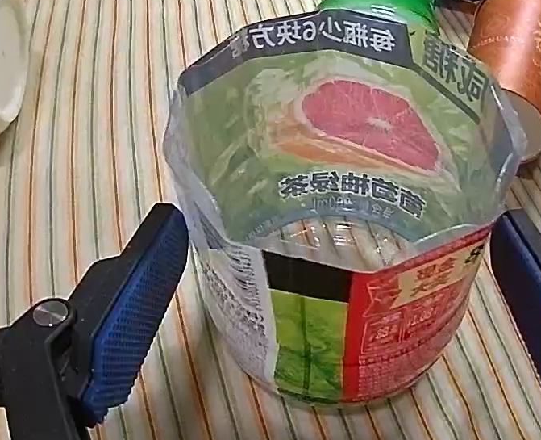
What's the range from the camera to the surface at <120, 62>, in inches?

Approximately 9.2 in

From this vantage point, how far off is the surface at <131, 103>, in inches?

Approximately 8.7 in

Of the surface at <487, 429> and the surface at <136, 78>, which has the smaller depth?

The surface at <487, 429>

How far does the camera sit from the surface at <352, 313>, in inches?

Approximately 3.8 in

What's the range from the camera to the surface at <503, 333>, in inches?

Approximately 7.5 in

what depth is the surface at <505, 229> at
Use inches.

Approximately 4.0 in

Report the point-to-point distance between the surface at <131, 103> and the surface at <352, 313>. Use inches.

Approximately 6.5 in

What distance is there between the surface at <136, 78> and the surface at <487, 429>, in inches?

Approximately 8.6 in

